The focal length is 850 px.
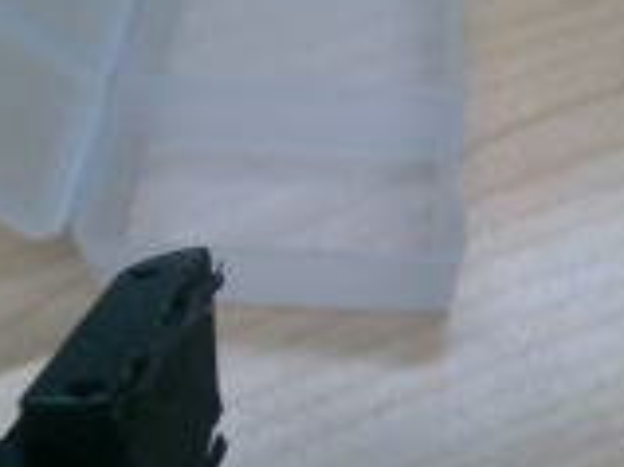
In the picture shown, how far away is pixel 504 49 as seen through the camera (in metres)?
0.21

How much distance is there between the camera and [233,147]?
19.4 centimetres

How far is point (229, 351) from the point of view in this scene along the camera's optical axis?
0.16m

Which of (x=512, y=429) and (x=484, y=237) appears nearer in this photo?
(x=512, y=429)

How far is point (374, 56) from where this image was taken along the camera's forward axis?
209 mm

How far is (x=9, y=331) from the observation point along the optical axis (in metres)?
0.17

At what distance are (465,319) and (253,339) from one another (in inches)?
1.63

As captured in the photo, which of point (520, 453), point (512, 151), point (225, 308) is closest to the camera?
point (520, 453)

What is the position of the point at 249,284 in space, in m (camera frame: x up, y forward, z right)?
(-0.010, 0.169, -0.012)

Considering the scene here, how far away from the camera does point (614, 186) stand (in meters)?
0.18

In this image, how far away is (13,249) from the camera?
17.8 centimetres

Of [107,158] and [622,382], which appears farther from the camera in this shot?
[107,158]

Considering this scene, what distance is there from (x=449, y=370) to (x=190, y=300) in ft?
0.26

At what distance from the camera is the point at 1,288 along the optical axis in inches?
6.81

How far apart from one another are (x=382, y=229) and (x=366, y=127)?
0.03 meters

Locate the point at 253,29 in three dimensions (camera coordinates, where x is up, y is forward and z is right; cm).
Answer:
(5.1, 21.6, -1.4)

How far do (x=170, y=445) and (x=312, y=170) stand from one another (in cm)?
11.2

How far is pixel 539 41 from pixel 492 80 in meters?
0.02

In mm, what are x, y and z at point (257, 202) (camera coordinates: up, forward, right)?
(7, 184, -11)

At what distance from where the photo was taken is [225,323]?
0.17 m

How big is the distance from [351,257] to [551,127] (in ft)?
0.20

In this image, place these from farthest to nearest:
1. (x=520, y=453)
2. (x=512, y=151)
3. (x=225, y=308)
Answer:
(x=512, y=151), (x=225, y=308), (x=520, y=453)

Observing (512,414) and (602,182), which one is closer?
(512,414)
